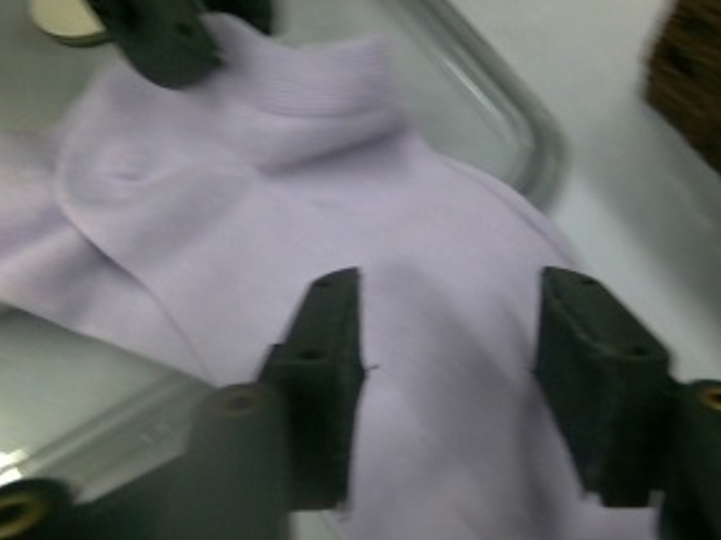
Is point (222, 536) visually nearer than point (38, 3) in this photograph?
Yes

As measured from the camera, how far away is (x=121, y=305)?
0.425 ft

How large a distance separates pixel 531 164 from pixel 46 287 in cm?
12.8

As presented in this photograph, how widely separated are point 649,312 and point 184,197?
0.119 m

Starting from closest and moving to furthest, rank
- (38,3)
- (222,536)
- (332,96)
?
(222,536) → (332,96) → (38,3)

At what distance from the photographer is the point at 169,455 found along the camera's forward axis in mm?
131

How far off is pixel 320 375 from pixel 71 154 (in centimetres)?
10.6

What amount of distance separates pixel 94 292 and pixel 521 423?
3.90 inches

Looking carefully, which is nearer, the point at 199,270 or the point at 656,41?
the point at 199,270

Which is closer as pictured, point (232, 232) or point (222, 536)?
point (222, 536)

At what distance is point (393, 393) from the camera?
106 mm

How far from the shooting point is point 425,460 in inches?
3.87

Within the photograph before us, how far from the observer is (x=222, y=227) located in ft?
0.431

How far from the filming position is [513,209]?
0.127 m

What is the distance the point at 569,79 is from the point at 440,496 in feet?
0.444

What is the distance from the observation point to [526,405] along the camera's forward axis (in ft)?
0.332

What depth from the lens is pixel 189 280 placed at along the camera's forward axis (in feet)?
0.417

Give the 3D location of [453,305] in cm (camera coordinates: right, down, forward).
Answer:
(1.9, 0.7, 11.2)

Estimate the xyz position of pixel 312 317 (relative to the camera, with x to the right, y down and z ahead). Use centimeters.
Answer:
(-0.7, 0.7, 7.8)

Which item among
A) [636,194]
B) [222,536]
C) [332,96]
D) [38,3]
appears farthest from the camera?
[38,3]

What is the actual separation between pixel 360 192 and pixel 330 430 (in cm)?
7.7

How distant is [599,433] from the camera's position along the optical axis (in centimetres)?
6.7

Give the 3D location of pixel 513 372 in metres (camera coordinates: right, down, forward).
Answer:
(0.030, 0.020, 0.105)
